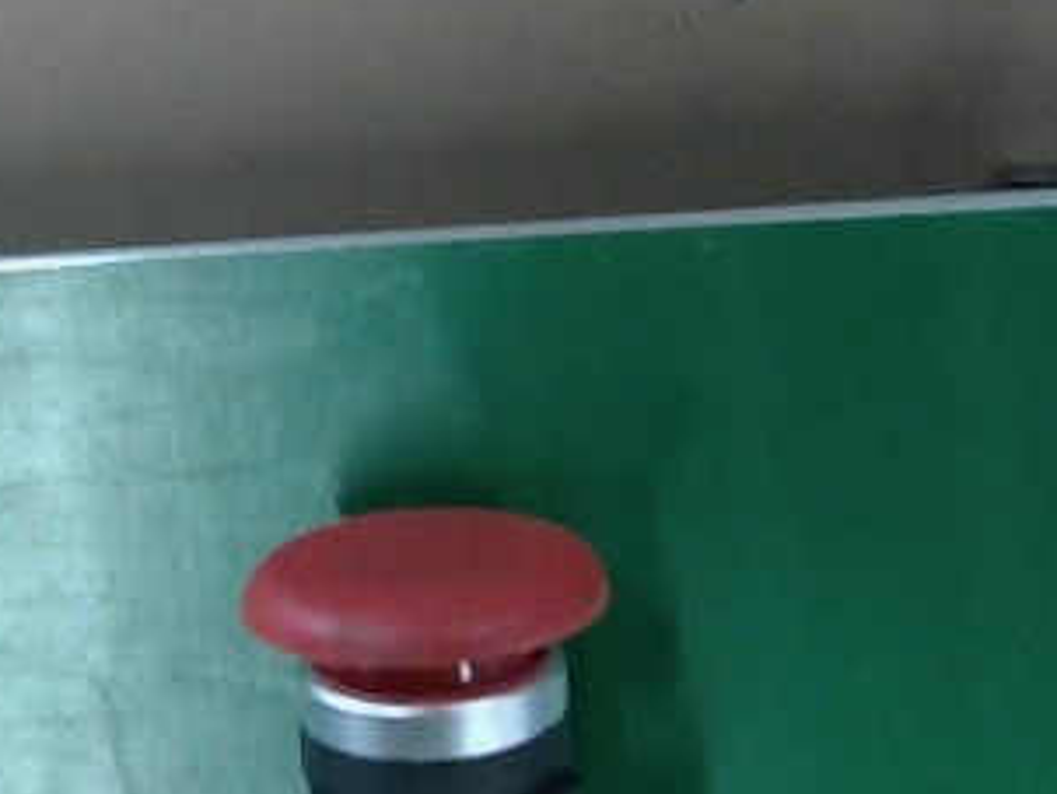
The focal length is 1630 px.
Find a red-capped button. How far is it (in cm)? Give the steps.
Position in the image: (418, 603)
Edge pixels: (243, 601), (607, 601)
Size in the image = 607 - 243 = 364 px
True size ~ 4.1 cm
Distance = focal length * true size / size in the image = 1630 * 4.1 / 364 = 18.4 cm
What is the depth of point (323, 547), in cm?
18.7
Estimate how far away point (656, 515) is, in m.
0.193
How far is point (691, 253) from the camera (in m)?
0.187
